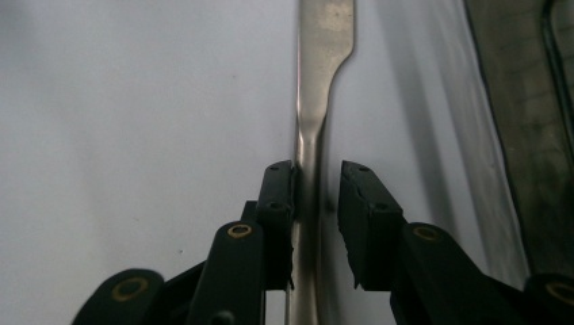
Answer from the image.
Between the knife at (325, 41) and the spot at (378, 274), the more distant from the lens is the knife at (325, 41).
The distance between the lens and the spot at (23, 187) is 0.12 m.
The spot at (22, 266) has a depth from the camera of 0.12 m.
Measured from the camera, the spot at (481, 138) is 0.11 m away.
